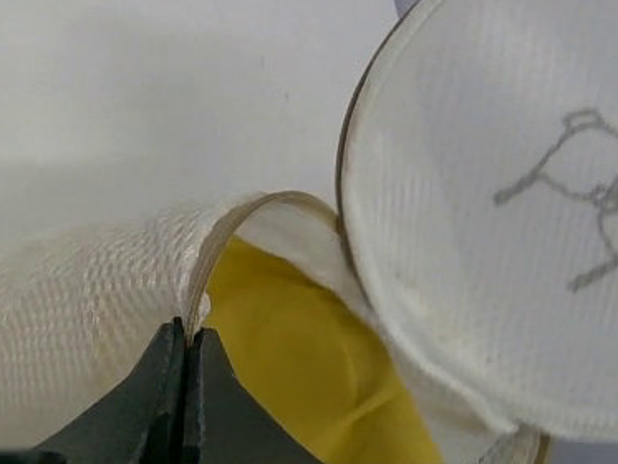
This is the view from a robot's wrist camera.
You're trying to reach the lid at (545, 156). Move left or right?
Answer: My answer: right.
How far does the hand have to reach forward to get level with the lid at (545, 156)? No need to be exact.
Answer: The lid at (545, 156): 6 cm.
